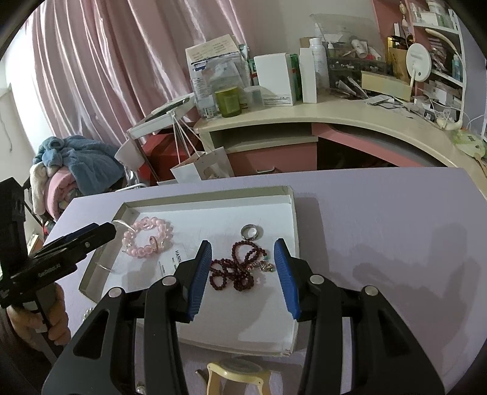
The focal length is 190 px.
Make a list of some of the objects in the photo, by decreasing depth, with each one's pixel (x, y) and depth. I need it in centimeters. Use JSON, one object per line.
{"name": "white paper bag", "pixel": [201, 166], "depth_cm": 58.0}
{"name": "yellow plastic object", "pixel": [228, 100], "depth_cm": 54.5}
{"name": "white plastic bottle", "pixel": [319, 51], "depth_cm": 53.8}
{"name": "white box", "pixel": [160, 118], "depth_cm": 52.2}
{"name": "white box", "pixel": [274, 71], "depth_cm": 49.7}
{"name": "white box", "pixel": [306, 61], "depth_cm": 45.7}
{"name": "pink bead bracelet", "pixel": [155, 244], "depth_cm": 23.9}
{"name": "silver ring", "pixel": [244, 233], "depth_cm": 22.6}
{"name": "dark red bead bracelet", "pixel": [239, 273], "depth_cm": 18.6}
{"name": "white shallow box", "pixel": [257, 321], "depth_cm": 14.7}

